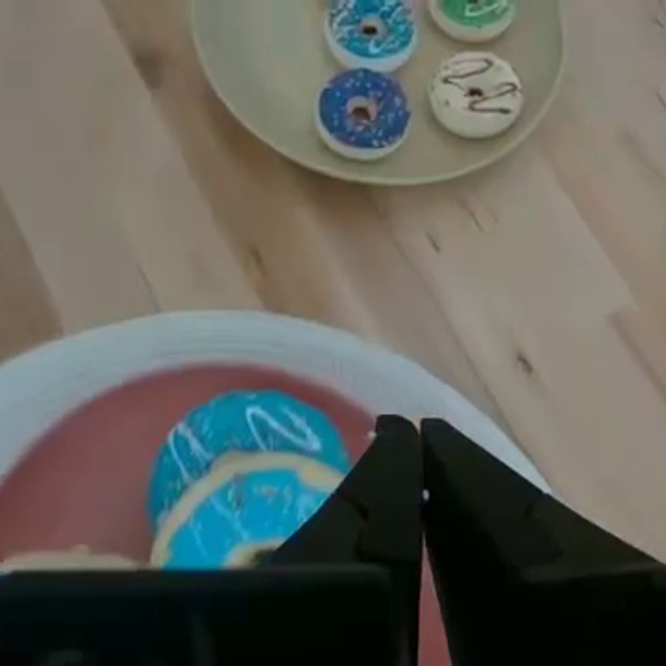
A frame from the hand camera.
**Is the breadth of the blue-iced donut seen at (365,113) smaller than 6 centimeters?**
Yes

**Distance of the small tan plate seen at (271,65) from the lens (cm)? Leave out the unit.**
32.2

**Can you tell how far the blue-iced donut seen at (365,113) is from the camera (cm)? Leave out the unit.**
30.7

